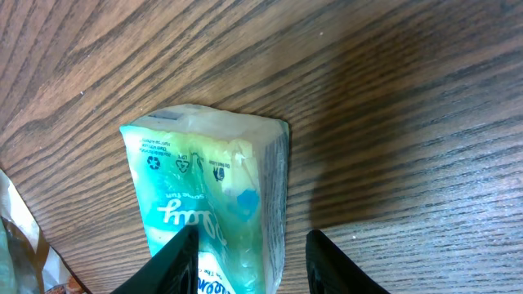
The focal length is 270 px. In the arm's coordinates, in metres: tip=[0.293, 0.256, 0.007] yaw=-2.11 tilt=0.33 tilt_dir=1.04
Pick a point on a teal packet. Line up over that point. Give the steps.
Teal packet: pixel (208, 192)
Spot straight below the gripper: (258, 243)
Offset right in the picture: about -0.013 m
Offset up in the picture: about 0.024 m
Picture right, in the arm's axes = (cos(yaw), sin(yaw)) = (cos(-2.11), sin(-2.11)) = (-0.513, -0.858)
Picture up, in the arm's axes = (-sin(yaw), cos(yaw)) = (0.858, -0.513)
Move = offset right * picture right + offset up * picture up = -0.013 * (-0.513, -0.858) + 0.024 * (0.858, -0.513) = (0.027, -0.001) m
Target = tip + move = (0.293, 0.256) + (0.027, -0.001) = (0.320, 0.255) m
Length of the move = sqrt(0.027^2 + (-0.001)^2) = 0.027 m
Lined up to begin with (within 0.02 m)? 0.027 >= 0.02, so no
